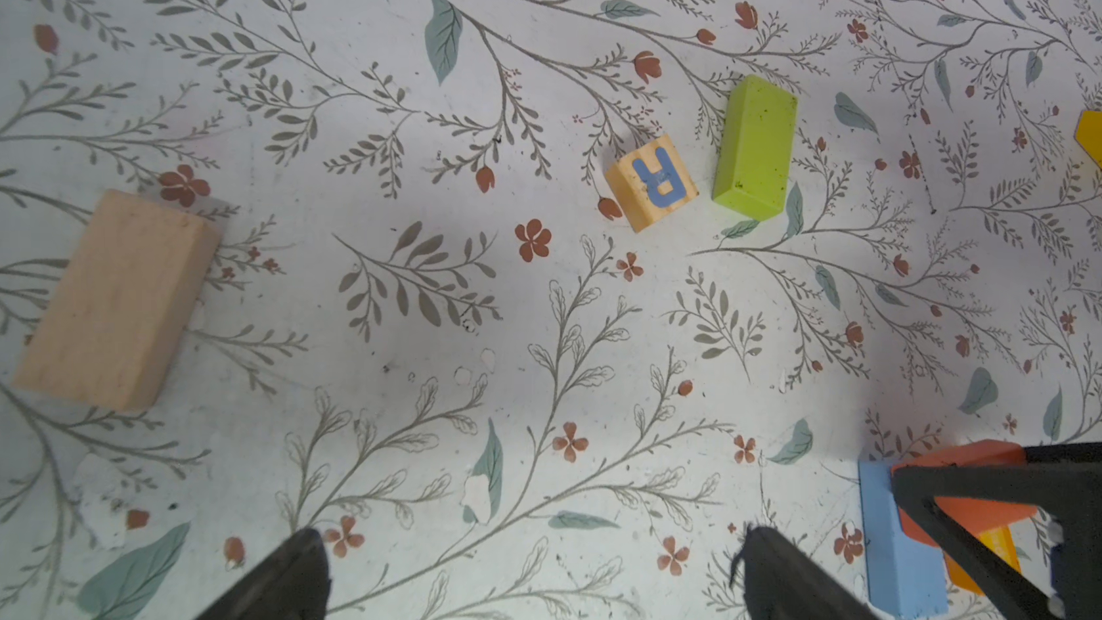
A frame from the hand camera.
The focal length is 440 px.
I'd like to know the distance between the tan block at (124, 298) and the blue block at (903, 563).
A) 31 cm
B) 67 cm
A
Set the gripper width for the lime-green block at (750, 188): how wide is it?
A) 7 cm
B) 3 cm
B
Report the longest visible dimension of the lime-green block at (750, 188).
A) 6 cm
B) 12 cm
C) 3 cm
A
